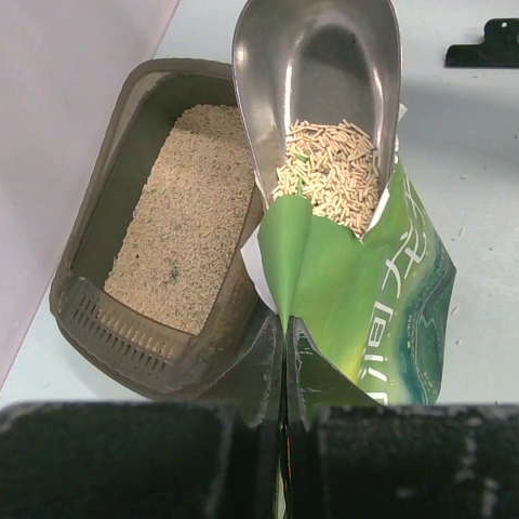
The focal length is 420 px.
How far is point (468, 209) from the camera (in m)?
0.411
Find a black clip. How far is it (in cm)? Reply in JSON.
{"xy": [501, 51], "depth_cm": 42.0}
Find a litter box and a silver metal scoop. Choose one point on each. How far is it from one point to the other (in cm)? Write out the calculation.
Litter box: pixel (164, 362), depth: about 41.2 cm
Silver metal scoop: pixel (314, 60), depth: about 21.0 cm
Difference across the image: about 24.0 cm
Depth difference = 41.2 - 21.0 = 20.2 cm
Total distance = sqrt(difference across the image^2 + depth difference^2) = sqrt(24.0^2 + 20.2^2) = 31.4 cm
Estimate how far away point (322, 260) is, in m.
0.174
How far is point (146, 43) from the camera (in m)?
0.621
